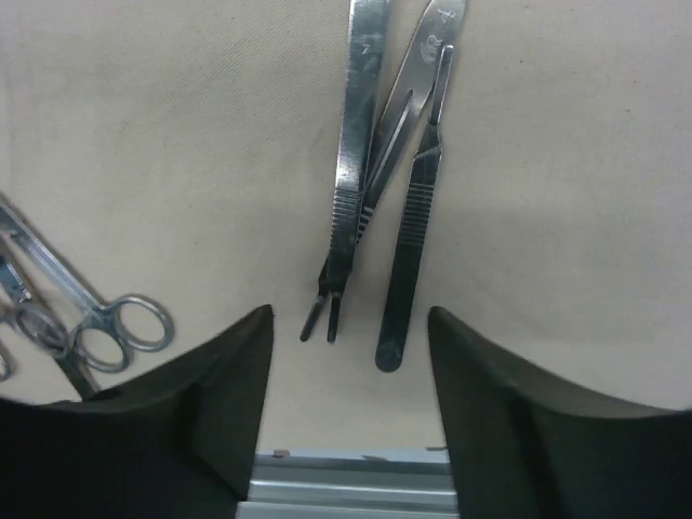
Input: fingertips—the metal rail at <346, 476> distance? [m]
Output: 0.11 metres
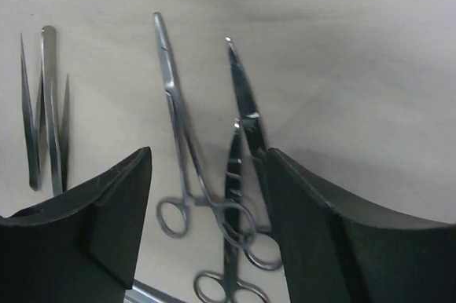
Input: fingertips—the forceps at <174, 107> distance? [m]
Output: 0.04 metres
